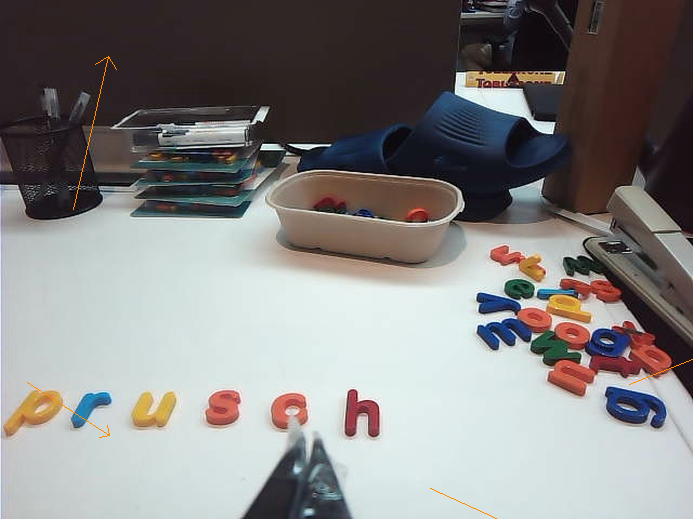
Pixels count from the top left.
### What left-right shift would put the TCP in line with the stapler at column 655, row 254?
Right by 9.5 inches

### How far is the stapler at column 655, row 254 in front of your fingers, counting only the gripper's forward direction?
10.8 inches

